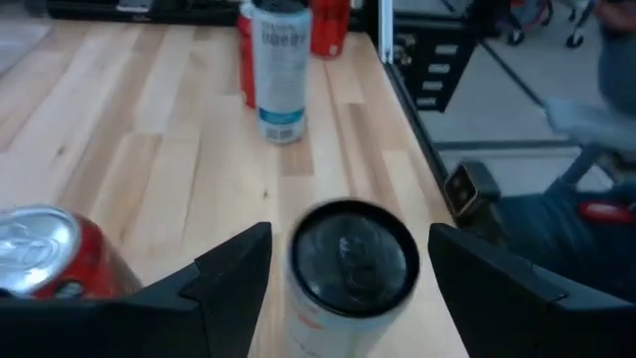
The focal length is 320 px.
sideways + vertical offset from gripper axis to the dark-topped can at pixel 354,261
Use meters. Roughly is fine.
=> Shift it 0.00 m right and 0.02 m down.
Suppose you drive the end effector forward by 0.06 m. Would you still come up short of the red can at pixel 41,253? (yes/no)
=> no
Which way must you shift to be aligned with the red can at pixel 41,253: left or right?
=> Left for the red can at pixel 41,253.
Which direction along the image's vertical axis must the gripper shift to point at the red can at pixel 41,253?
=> Nudge it down.
